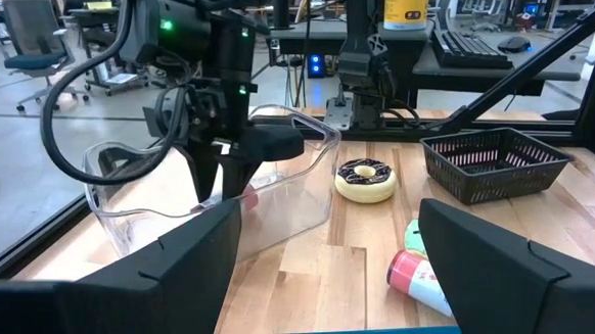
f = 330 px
Which way in the frame, right or left, does the white label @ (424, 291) need to be nudged to align with the gripper? -> left
If the gripper were moved 130 millimeters forward, would its fingertips stop short of the chocolate-topped doughnut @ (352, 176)? Answer yes or no. -> yes
Looking at the white label, would the chocolate-topped doughnut have to come closer to the camera or go farther from it to end up there? -> closer
Would 200 millimeters of travel straight ahead put the fingertips short of the black basket @ (493, 174)? Answer yes or no. -> yes
Which way along the image's horizontal axis does the chocolate-topped doughnut need to go to meet the black basket @ (493, 174)? Reply with left or right. -> right
